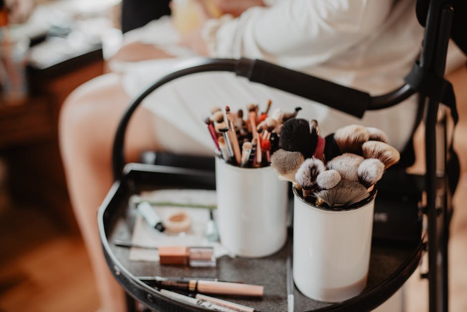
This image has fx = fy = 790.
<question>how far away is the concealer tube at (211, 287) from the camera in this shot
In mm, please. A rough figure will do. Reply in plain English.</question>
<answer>In this image, the depth of the concealer tube at (211, 287) is roughly 1038 mm.</answer>
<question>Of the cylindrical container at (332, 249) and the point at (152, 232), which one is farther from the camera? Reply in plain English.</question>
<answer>Between the point at (152, 232) and the cylindrical container at (332, 249), the one lying at greater depth is the point at (152, 232).</answer>
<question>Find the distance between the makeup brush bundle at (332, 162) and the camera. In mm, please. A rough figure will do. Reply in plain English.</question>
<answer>From where the picture was taken, the makeup brush bundle at (332, 162) is about 951 mm away.</answer>
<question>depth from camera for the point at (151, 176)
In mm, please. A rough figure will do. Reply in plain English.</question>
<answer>Relative to the camera, the point at (151, 176) sits at a depth of 1267 mm.</answer>
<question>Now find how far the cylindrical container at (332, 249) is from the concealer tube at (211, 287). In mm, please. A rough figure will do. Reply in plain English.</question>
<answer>From the concealer tube at (211, 287) to the cylindrical container at (332, 249) it is 175 mm.</answer>
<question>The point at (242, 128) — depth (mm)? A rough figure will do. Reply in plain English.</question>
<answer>From where the picture was taken, the point at (242, 128) is about 1056 mm away.</answer>
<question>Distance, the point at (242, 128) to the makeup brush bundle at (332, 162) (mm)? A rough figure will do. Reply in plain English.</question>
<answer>distance from the point at (242, 128) to the makeup brush bundle at (332, 162) is roughly 158 mm</answer>
